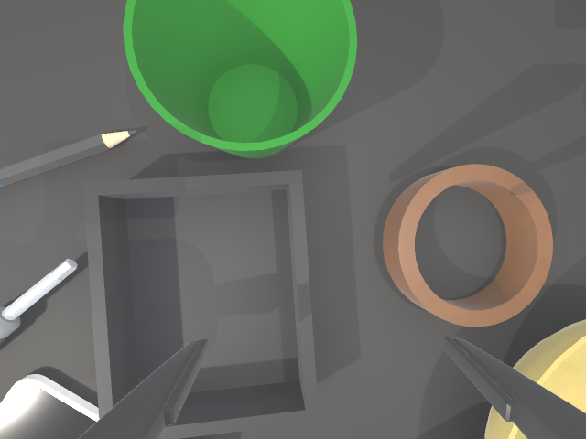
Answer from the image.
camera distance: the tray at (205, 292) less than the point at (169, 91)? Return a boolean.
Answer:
false
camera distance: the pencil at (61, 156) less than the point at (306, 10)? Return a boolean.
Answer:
false
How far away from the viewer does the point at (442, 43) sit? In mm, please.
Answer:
Maybe 203 mm.
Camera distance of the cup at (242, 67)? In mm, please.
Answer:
Looks like 188 mm.
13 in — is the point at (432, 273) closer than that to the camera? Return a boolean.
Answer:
true
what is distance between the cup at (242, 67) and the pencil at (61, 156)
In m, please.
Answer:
My estimate is 0.116 m.
